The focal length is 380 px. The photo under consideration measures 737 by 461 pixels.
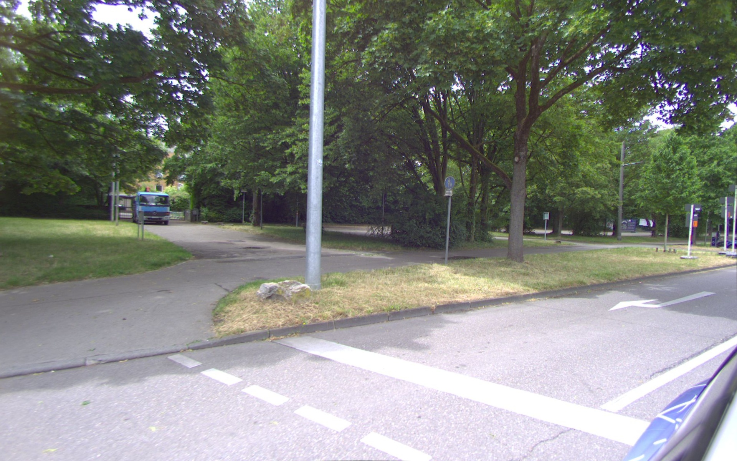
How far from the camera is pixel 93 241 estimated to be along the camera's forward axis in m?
14.0

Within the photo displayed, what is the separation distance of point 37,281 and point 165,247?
6018mm

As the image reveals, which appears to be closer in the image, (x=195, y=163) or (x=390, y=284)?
(x=390, y=284)

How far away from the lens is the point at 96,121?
13.5m

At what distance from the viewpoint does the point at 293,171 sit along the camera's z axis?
20.4 m

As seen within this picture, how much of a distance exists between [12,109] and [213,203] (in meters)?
24.9

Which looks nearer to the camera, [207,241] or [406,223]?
[207,241]

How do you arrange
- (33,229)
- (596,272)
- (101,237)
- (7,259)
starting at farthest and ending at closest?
(33,229) → (101,237) → (596,272) → (7,259)

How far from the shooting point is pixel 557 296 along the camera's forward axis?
8.64m

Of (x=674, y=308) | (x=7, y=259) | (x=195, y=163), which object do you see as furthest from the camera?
(x=195, y=163)

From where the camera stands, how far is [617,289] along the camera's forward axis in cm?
974

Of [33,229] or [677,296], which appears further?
[33,229]

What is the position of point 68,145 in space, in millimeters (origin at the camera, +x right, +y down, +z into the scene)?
(-10648, -2789, 13775)

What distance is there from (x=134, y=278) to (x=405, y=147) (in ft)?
43.5

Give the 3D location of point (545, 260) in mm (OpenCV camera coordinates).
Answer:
(6315, 1158, 13217)

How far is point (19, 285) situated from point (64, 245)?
6.29 metres

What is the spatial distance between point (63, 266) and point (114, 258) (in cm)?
175

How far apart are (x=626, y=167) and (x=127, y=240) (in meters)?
43.0

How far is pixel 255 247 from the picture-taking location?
15123 millimetres

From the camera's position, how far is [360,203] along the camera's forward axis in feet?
158

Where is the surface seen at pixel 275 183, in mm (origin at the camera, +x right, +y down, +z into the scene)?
(-4560, -2107, 19601)

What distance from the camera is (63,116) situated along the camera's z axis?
13075 mm

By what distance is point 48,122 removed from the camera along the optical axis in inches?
502
